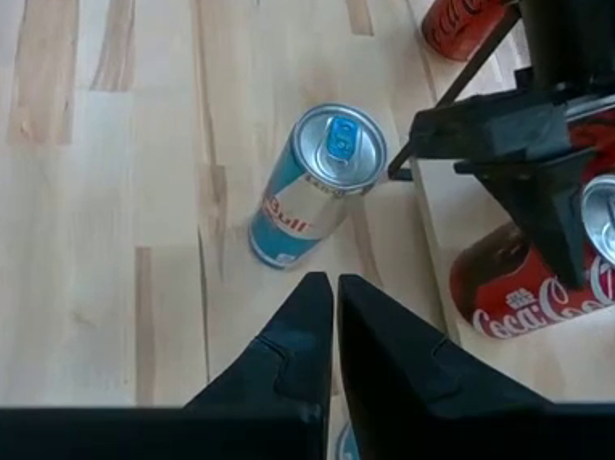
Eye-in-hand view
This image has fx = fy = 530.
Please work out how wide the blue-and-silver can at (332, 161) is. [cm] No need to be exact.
4

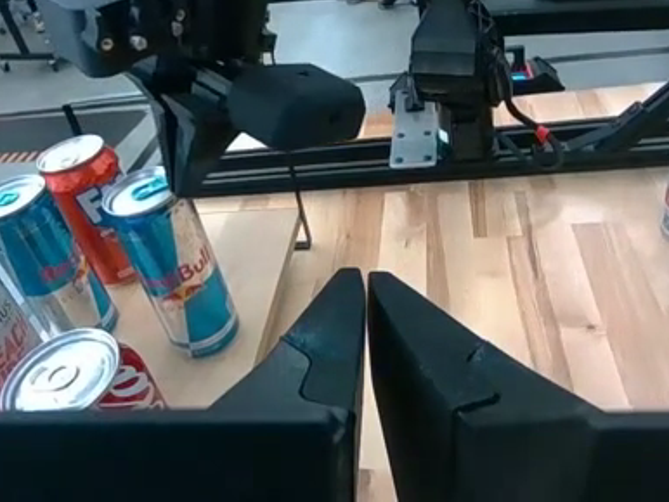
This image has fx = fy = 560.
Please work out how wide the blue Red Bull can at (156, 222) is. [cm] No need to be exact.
5

